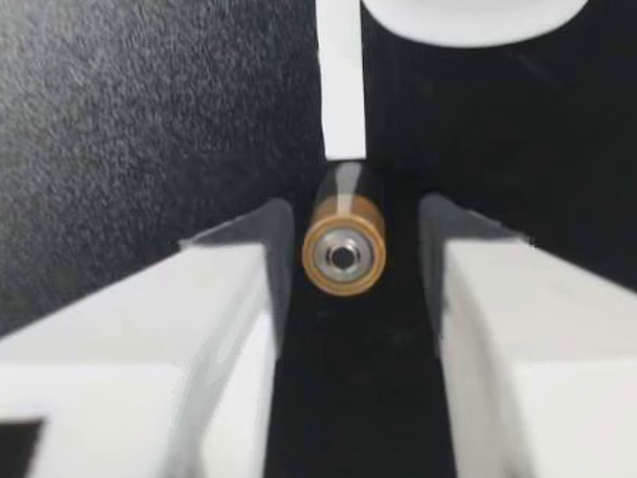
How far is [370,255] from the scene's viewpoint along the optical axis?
6.12 inches

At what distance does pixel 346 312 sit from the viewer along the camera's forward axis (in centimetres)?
20.6

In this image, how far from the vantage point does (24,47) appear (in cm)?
19.5

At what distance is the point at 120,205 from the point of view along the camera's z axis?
203 mm

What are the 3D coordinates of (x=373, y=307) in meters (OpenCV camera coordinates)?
(0.012, 0.016, 0.205)

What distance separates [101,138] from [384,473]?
0.333ft

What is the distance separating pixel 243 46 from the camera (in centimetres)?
19.2

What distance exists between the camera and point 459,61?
0.624ft

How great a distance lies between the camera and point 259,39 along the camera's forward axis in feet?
0.629

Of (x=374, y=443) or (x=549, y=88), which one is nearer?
(x=549, y=88)

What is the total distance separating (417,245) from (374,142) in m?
0.025

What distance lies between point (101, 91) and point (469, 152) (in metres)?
0.080

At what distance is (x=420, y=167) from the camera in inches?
7.73

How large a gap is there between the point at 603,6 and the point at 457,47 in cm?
3.1

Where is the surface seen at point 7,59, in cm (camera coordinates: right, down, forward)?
(-6.7, -3.9, 19.6)

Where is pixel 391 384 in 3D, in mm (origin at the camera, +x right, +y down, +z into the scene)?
(17, 34, 210)

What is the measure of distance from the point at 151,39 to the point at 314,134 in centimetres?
4.0

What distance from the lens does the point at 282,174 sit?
199 millimetres

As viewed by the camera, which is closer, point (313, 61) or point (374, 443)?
point (313, 61)

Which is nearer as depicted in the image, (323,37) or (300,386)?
(323,37)

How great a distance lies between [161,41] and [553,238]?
0.095m
